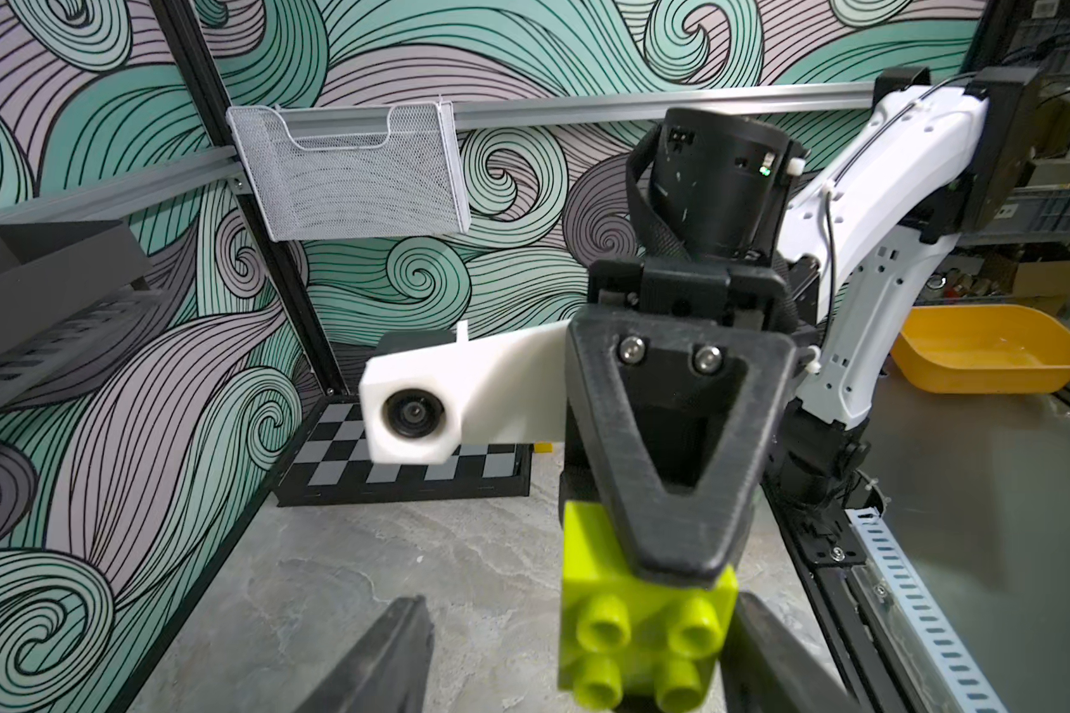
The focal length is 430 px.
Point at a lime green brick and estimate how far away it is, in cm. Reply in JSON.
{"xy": [643, 641], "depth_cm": 8.2}
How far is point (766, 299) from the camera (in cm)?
14.1
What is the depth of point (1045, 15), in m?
0.518
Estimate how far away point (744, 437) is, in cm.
9.6
